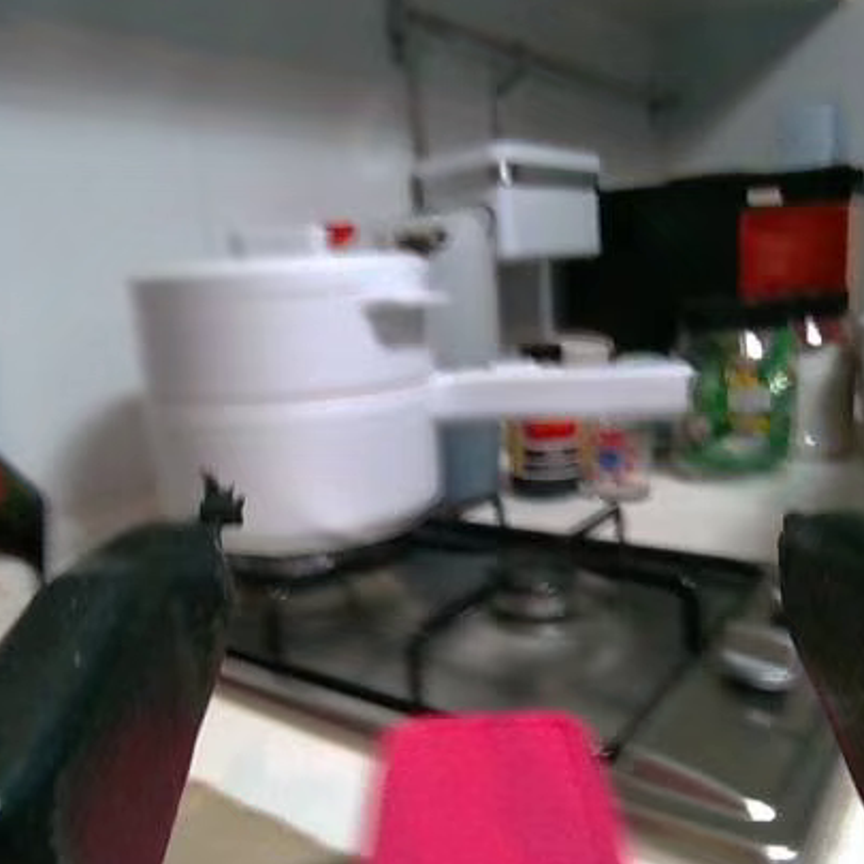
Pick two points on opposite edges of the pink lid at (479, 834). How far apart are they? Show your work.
Actual size ≈ 6.3 cm
Endpoints: (370, 834), (624, 834)
Size in the image = 624 - 370 = 254 px
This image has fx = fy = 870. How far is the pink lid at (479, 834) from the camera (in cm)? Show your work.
Distance from the camera = focal length × actual size / size in the image = 870 × 6.3 / 254 = 21.6 cm
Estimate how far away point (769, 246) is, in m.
0.914
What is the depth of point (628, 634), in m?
0.458
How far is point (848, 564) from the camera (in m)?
0.084
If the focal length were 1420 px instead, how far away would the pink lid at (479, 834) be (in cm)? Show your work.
Distance from the camera = focal length × actual size / size in the image = 1420 × 6.3 / 254 = 35.2 cm
